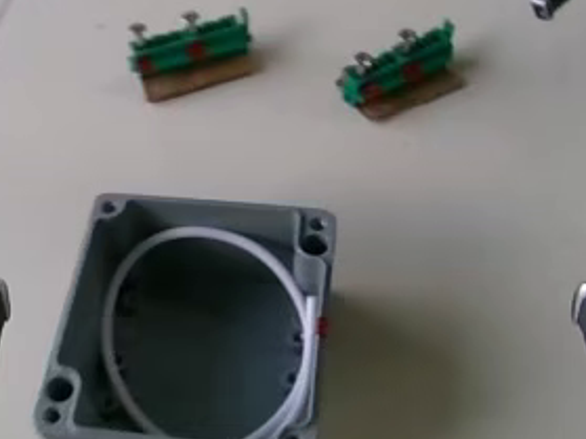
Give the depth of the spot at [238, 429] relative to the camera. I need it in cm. 22.7 centimetres
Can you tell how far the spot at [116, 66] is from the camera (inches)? 12.9 inches
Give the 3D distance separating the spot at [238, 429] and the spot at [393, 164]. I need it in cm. 11.6 centimetres
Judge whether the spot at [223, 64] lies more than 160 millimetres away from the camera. yep
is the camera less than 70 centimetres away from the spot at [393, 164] yep
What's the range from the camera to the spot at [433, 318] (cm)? 25.6 centimetres
